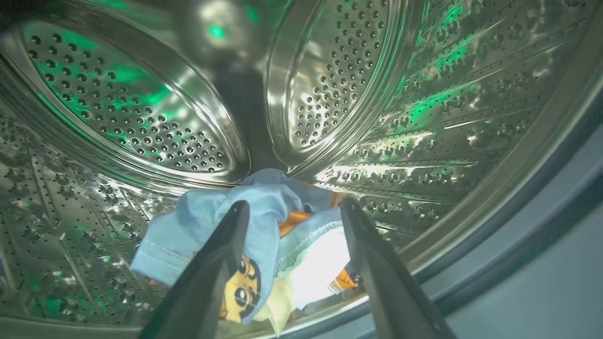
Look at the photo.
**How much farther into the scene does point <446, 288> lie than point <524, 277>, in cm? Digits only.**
2.3

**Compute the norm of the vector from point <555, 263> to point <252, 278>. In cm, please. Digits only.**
13.8

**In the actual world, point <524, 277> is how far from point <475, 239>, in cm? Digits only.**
2.5

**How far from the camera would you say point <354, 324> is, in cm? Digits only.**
13.9

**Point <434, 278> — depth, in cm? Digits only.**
13.0

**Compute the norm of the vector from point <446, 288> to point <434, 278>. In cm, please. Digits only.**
0.8

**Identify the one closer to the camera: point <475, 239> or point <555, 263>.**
point <555, 263>

